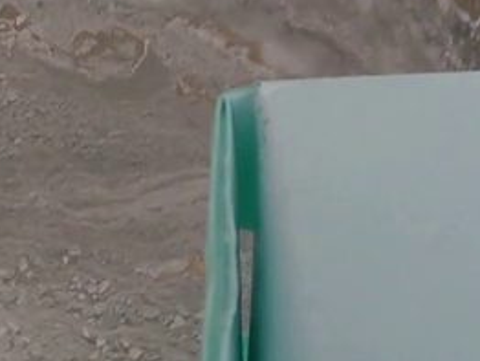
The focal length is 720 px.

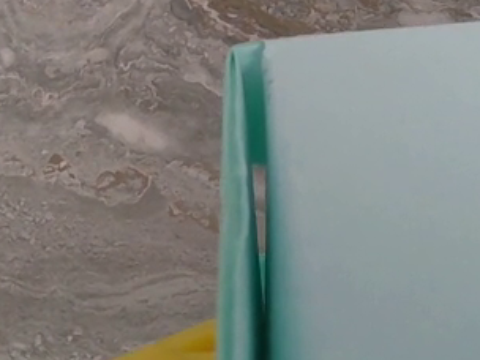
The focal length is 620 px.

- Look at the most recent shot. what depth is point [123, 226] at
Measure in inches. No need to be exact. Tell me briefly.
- Roughly 10 inches from the viewpoint.
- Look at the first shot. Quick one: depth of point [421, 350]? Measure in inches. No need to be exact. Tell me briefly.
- Maybe 3 inches.
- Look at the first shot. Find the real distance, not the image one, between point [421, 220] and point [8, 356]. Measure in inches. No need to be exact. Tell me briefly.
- Roughly 6 inches.
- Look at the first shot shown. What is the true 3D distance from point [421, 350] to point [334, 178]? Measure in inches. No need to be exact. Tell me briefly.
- roughly 1 inch
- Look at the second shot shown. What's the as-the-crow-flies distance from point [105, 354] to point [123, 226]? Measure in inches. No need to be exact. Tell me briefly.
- 2 inches or so.
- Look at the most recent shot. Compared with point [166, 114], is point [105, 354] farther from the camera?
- no
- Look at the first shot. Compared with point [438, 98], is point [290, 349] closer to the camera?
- yes
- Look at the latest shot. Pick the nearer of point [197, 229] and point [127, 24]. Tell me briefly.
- Point [197, 229].
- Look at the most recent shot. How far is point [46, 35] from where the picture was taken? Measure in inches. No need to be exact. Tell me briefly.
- It's 11 inches away.
